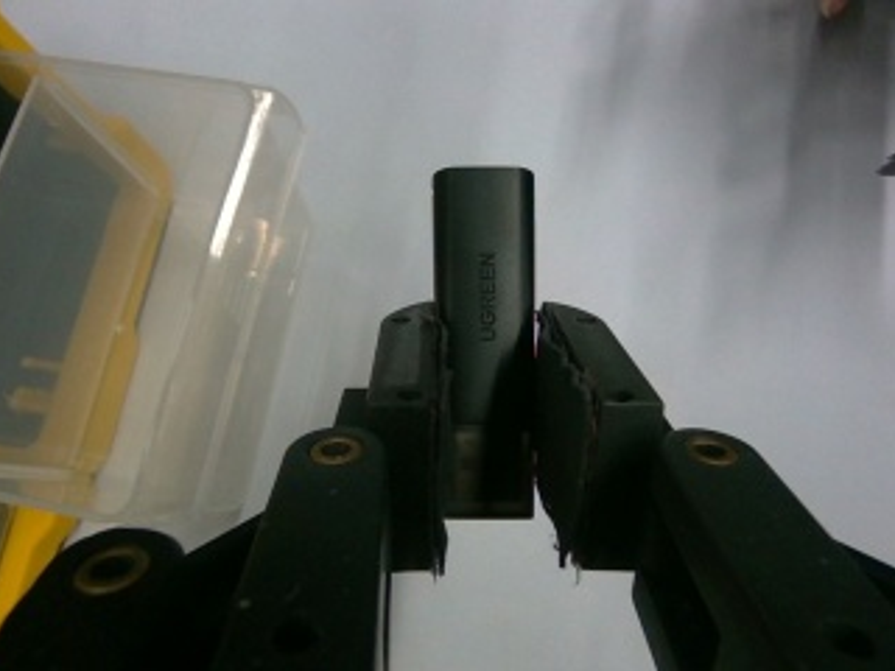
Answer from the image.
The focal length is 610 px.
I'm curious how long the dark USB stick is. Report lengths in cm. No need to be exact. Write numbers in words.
five centimetres

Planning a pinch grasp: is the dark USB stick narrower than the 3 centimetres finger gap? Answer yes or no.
yes

